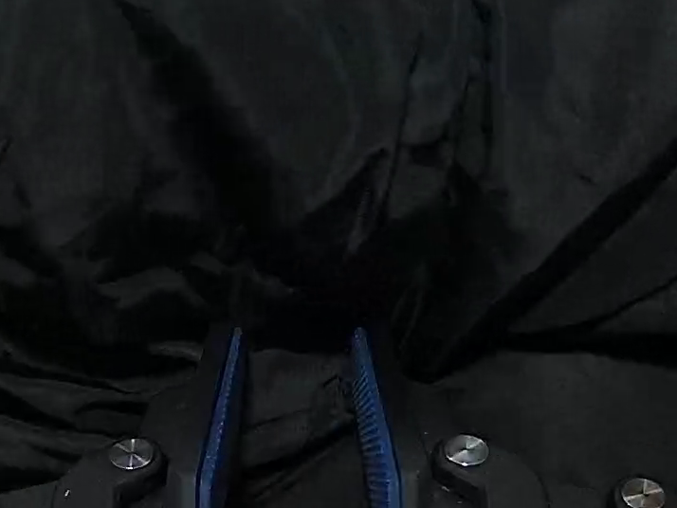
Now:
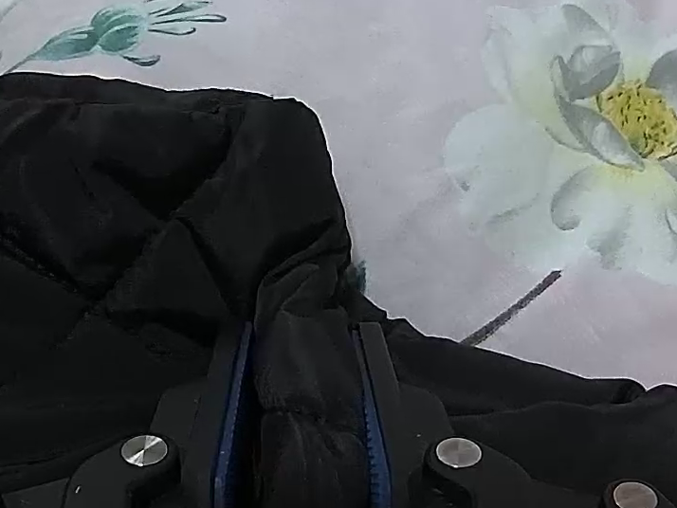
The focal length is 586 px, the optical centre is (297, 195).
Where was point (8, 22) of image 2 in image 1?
out of view
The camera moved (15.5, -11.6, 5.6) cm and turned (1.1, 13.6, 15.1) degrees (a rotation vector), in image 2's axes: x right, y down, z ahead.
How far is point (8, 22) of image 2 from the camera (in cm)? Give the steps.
Match in image 1: out of view, so can't triangulate
Depth by eye ≈ 20.4 cm
